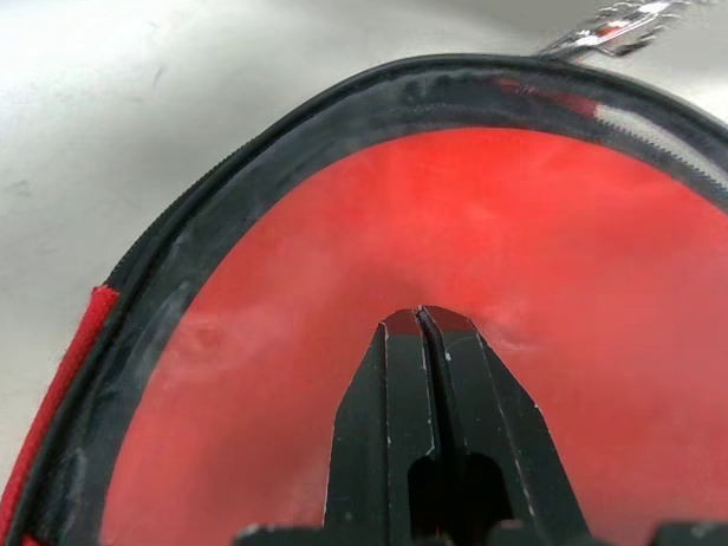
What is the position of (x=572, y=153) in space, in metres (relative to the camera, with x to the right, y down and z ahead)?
(0.059, -0.034, 0.132)

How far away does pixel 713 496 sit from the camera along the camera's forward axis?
0.095m

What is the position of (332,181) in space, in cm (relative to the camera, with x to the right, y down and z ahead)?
(-0.8, -2.4, 12.1)

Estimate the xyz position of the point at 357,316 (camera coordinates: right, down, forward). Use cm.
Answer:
(-0.2, 1.0, 10.7)

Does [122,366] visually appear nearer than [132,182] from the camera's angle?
Yes

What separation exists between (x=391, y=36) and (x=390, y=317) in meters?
0.118

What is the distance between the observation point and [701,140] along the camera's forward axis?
131 mm

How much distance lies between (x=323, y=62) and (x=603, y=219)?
10.3 centimetres

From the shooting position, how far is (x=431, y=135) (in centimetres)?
13.0

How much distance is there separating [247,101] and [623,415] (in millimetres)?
138

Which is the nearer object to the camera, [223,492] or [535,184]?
[223,492]

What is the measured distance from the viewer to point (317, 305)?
0.350 feet

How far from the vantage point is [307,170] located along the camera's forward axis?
121 mm

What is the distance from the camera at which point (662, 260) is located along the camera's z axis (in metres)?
0.119

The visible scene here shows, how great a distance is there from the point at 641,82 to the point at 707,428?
9.8 cm

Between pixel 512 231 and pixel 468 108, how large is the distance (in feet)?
0.133

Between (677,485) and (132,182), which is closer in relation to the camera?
(677,485)

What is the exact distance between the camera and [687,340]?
11.0 centimetres

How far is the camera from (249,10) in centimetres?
16.8

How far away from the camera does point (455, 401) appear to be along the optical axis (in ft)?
0.220

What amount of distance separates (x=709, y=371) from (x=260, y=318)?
104mm
